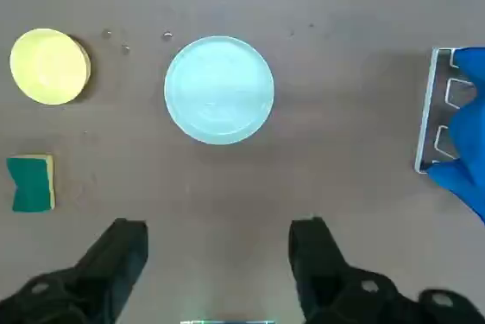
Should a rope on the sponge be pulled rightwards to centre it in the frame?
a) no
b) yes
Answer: b
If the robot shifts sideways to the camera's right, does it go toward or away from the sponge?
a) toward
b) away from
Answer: b
